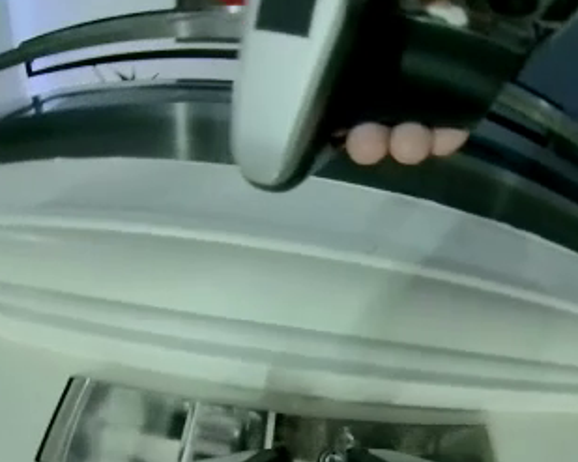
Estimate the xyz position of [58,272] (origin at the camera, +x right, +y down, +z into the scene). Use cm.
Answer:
(-18.7, 2.2, 19.7)

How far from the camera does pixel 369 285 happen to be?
0.206 metres

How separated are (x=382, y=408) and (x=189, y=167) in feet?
1.214

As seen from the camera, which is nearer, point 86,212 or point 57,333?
point 57,333

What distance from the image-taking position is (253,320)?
0.181 metres

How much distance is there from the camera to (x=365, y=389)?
163mm

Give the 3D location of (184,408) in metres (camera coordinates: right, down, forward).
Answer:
(-0.069, 0.108, 0.148)

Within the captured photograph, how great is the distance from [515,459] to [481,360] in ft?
0.302

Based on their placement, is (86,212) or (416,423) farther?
(86,212)

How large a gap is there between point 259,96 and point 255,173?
1.07 inches

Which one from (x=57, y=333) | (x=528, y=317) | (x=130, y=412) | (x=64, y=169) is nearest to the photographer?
(x=130, y=412)

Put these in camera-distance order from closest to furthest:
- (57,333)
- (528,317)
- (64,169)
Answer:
(57,333)
(528,317)
(64,169)

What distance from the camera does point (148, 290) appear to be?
0.190 m

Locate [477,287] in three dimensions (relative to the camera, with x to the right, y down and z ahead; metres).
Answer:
(0.163, 0.040, 0.212)

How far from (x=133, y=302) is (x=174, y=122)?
30.9 centimetres

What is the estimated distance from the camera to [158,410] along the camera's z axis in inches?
5.70

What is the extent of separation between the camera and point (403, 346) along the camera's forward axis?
0.573 feet

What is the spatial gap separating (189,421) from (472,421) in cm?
21.2

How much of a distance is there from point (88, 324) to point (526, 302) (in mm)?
364

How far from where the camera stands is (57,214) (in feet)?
0.762

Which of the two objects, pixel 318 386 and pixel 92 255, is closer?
pixel 318 386

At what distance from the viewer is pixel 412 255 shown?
0.748 feet

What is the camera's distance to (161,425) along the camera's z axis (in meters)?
0.137
